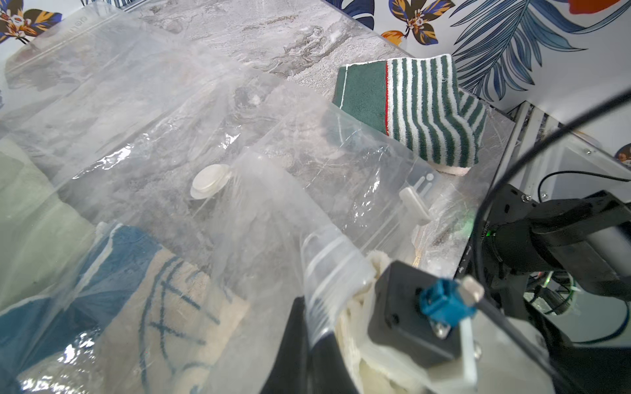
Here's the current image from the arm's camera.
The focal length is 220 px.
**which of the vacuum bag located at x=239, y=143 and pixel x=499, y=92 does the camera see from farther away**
Pixel x=499, y=92.

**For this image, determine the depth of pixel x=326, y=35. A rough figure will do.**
About 458mm.

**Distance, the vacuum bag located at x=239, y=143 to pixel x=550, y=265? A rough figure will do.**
About 430mm.

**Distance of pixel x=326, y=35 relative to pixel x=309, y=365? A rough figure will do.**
About 525mm.

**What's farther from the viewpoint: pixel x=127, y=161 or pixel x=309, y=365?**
Pixel x=127, y=161.

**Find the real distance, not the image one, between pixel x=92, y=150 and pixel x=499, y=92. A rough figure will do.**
About 746mm.

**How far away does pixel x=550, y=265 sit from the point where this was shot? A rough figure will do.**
About 256mm.

